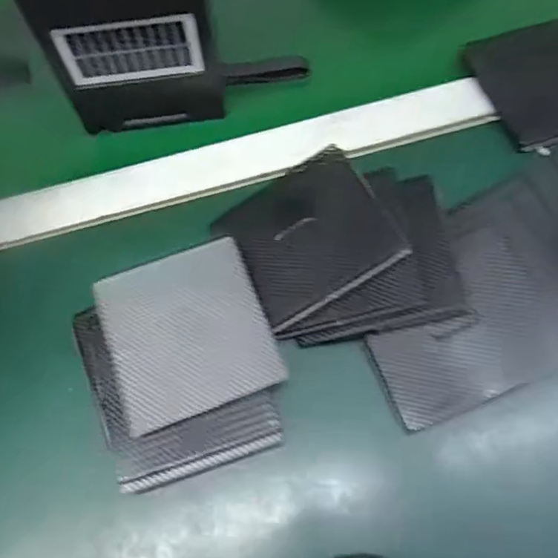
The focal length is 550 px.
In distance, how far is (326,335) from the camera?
35.5 centimetres

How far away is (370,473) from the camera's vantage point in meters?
0.422

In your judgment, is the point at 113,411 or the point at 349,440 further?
the point at 349,440

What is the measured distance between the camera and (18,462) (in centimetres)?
49.6

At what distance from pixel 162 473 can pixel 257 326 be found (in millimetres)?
104

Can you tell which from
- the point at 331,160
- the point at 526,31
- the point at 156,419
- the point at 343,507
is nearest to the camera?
the point at 156,419

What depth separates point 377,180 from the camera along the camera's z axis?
36.9 cm

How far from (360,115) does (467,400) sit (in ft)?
0.781

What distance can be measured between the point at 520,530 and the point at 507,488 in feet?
0.083

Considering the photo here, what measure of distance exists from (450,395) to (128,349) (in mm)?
203

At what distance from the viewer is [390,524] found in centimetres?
40.2

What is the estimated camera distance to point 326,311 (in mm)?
352

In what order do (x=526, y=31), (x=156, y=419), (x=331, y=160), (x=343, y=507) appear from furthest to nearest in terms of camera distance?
1. (x=526, y=31)
2. (x=343, y=507)
3. (x=331, y=160)
4. (x=156, y=419)

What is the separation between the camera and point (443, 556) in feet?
1.225

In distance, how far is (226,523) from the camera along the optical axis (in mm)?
455

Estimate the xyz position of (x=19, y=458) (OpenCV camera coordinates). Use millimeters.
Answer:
(-236, 163, 496)

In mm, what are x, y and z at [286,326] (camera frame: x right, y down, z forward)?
(5, 30, 353)

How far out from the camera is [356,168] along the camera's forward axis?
374 millimetres

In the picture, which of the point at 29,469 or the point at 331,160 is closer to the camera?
the point at 331,160

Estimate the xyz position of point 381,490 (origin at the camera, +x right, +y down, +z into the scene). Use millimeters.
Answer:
(77, 160, 414)

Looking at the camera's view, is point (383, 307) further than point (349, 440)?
No

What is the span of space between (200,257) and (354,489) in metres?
0.218

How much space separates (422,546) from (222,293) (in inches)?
8.93
